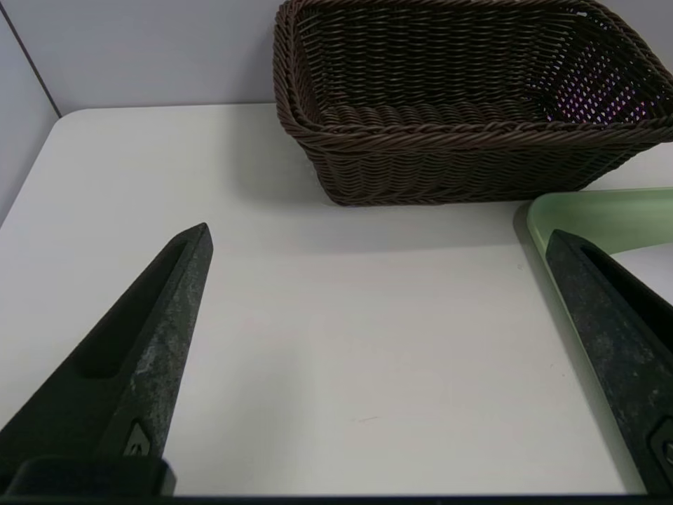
In the actual world, the dark brown basket at <477, 146> is how far from the pale green tray at <652, 210>? 8.0 in
Of the dark brown basket at <477, 146> and pixel <80, 113>, which has the smaller depth? the dark brown basket at <477, 146>
40 in — is the pale green tray at <652, 210> closer than that to the camera? (Y/N) Y
Guess how far the white worktop at <343, 337> is from the lens. 12.1 in
Is the separation between pixel <404, 304> and the camera under 20 in? (Y/N) Y
